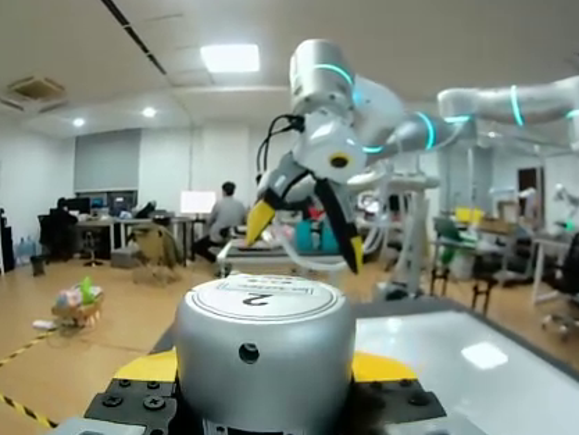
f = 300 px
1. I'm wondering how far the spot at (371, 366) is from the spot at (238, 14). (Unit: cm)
273
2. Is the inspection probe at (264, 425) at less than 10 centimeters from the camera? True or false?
true
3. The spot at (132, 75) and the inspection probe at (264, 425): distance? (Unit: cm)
393
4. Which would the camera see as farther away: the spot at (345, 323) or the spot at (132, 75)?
spot at (132, 75)
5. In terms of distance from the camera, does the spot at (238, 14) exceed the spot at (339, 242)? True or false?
true
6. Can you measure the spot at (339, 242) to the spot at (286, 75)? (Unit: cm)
354
